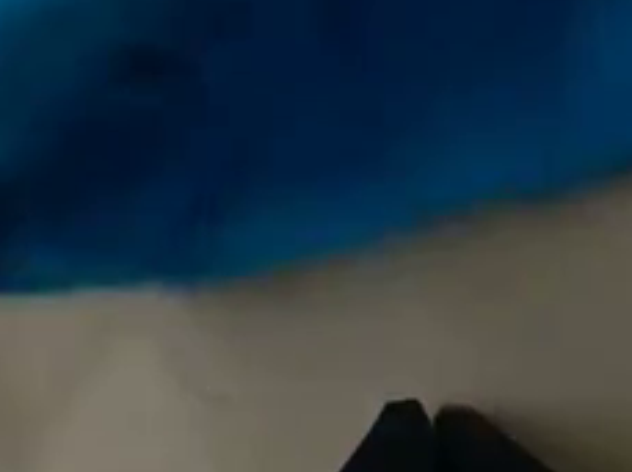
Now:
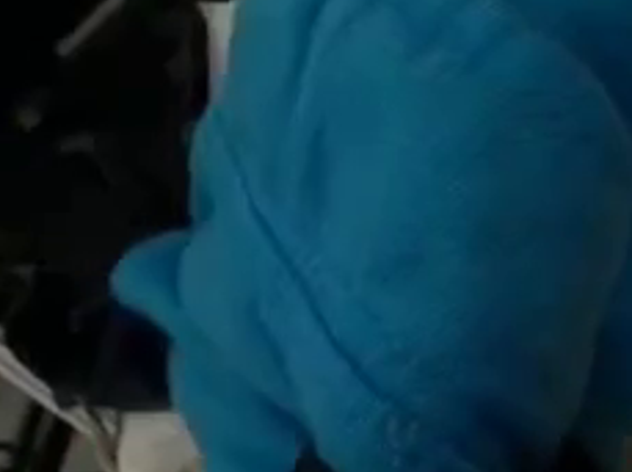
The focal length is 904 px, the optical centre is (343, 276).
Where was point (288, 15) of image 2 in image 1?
moved
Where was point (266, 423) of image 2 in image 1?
moved
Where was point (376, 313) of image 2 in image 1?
moved
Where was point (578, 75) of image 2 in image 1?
moved
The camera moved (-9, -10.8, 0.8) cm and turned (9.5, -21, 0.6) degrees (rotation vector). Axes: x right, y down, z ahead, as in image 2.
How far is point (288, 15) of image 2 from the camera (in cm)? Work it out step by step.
In image 1: it moved, so can't triangulate
Depth by eye ≈ 9.1 cm
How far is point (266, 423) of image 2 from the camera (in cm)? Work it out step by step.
In image 1: it moved, so can't triangulate
Depth by eye ≈ 9.8 cm
